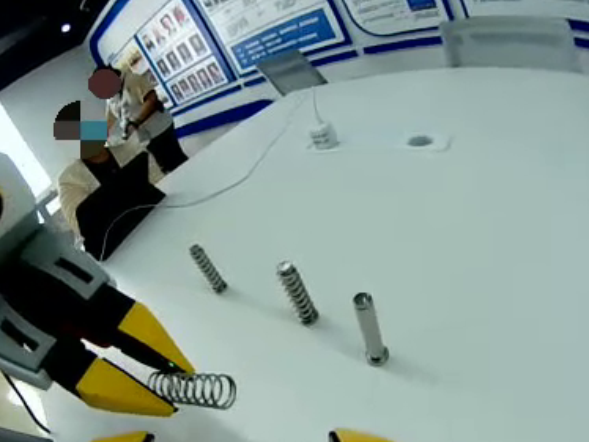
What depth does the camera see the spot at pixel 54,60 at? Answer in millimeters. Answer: 3448 millimeters.
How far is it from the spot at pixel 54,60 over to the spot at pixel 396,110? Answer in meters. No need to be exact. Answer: 5.02 meters.
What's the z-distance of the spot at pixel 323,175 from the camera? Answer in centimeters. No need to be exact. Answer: 48 centimeters.
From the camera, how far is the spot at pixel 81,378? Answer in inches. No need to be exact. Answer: 5 inches.
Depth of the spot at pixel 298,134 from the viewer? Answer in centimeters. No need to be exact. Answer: 70 centimeters.
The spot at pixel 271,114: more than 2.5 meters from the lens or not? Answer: No.
